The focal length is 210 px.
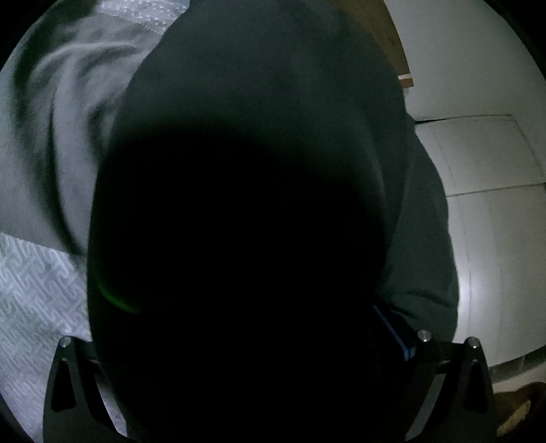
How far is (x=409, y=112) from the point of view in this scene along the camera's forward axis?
1374mm

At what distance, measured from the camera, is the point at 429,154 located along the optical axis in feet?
4.415

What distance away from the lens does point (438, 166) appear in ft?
4.183

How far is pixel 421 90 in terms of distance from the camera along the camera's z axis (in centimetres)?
110.4

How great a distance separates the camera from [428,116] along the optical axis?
52.37 inches
